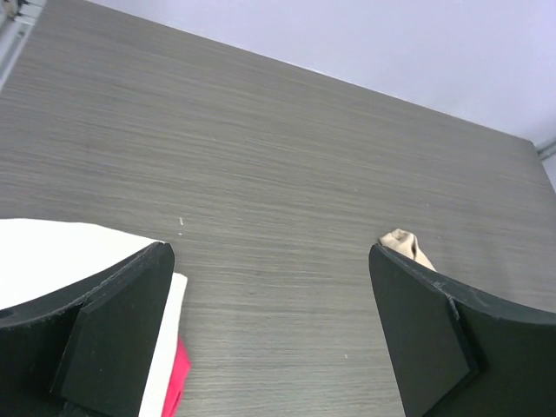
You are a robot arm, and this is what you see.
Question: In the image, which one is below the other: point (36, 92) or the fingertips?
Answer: the fingertips

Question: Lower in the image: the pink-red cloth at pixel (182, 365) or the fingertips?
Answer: the pink-red cloth at pixel (182, 365)

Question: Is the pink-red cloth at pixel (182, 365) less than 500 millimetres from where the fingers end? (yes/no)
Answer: yes

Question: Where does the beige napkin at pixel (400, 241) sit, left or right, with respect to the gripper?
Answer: right

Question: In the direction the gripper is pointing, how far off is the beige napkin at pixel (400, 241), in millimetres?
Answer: 224 millimetres

